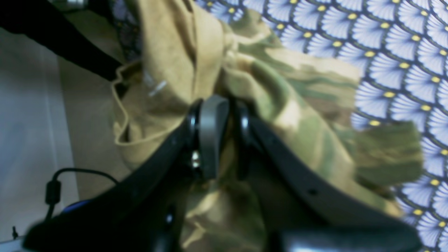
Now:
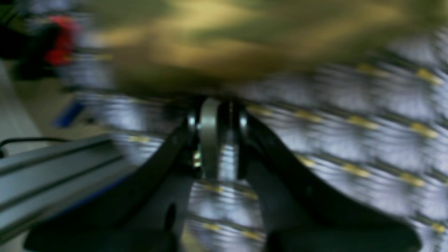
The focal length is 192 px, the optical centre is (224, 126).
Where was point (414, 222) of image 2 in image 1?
out of view
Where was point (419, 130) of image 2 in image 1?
out of view
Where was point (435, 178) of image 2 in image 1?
out of view
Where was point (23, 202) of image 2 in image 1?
out of view
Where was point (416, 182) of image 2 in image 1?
out of view
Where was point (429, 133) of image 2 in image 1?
out of view
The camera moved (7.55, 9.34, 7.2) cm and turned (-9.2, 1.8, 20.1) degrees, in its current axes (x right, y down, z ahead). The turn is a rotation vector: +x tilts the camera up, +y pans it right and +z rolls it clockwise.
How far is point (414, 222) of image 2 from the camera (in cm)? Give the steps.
Same point in image 1: out of view, so can't triangulate
Depth by eye ≈ 10.9 cm
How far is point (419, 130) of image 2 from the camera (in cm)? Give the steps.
Same point in image 1: out of view, so can't triangulate
Depth by eye ≈ 10.2 cm
